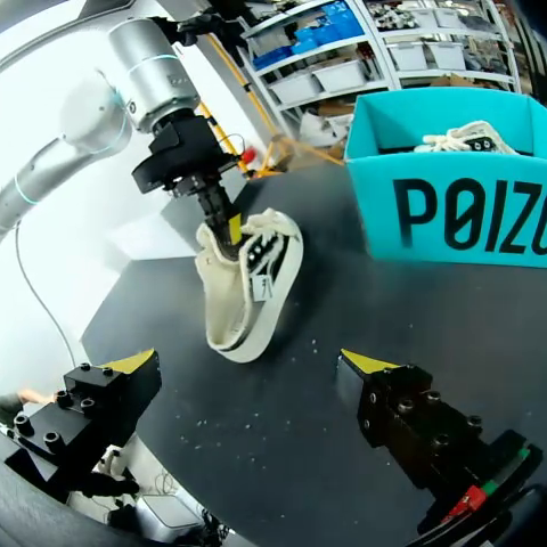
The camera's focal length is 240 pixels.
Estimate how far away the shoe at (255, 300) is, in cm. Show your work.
True span ≈ 16.8 cm
Opposite edges: (245, 225), (263, 350)
Span in the image = √((263 − 245)² + (350 − 225)²) = 126 px
Depth = focal length × true span ÷ span in the image = 240 × 16.8 ÷ 126 = 32.0 cm
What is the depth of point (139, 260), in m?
0.757
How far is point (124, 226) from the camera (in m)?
0.587
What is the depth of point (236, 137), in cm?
207.4
